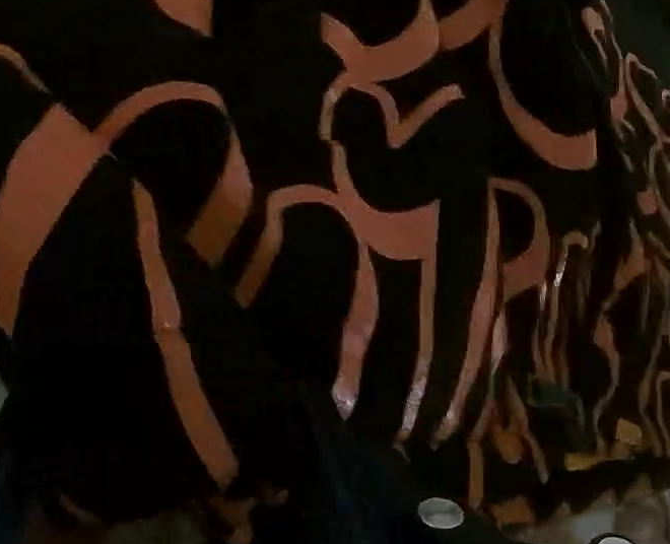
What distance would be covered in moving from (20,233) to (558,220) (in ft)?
0.67

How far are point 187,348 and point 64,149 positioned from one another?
4.0 centimetres

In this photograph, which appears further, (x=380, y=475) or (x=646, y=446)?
(x=646, y=446)

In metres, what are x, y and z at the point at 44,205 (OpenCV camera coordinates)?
(-0.048, -0.011, 0.095)

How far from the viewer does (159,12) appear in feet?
0.43

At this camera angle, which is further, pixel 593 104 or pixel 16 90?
pixel 593 104

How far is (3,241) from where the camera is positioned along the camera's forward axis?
0.309 feet

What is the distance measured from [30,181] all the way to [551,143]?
206 mm

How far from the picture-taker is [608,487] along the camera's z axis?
26.2cm

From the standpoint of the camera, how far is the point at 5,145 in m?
0.10

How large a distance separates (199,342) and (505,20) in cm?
19.9

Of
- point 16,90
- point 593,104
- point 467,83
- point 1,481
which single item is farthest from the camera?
point 593,104

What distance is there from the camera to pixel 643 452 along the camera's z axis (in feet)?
0.92

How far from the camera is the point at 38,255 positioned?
9.5 centimetres

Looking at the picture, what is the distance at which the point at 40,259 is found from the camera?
9.5 cm

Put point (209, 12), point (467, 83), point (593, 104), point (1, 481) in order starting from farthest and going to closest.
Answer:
point (593, 104) > point (467, 83) > point (209, 12) > point (1, 481)

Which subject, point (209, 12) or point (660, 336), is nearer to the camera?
point (209, 12)

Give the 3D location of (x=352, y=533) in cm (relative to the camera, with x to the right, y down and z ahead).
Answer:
(0.4, 3.5, 8.0)

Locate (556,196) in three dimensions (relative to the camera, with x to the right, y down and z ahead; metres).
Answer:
(0.091, -0.029, 0.241)

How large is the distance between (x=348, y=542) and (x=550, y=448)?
0.17 m

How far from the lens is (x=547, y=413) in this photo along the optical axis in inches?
9.05

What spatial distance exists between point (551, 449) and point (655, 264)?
13.8 centimetres

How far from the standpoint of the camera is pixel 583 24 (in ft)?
1.00
